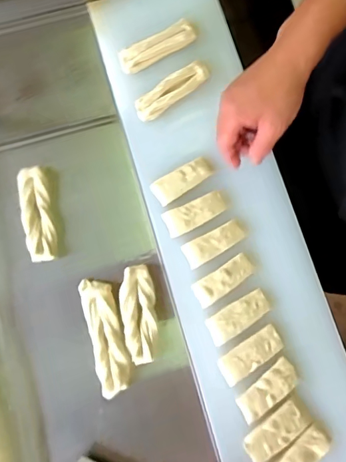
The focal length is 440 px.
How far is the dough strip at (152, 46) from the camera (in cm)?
61.7
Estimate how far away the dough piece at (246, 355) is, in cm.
52.7
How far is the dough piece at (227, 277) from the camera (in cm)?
54.9
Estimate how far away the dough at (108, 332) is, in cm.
53.4
